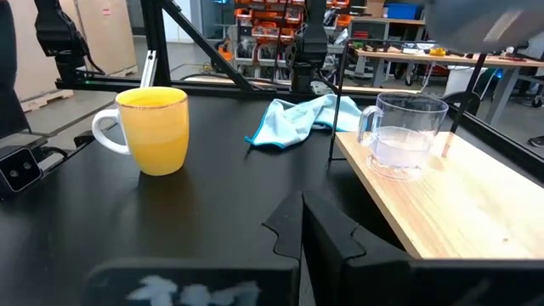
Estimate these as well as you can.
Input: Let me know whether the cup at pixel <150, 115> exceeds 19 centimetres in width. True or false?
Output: false
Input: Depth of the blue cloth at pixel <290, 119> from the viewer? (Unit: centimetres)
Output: 53.7 centimetres
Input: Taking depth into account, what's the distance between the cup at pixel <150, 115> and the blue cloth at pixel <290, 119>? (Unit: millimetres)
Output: 282 millimetres
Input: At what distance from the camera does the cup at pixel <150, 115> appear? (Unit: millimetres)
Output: 318 millimetres
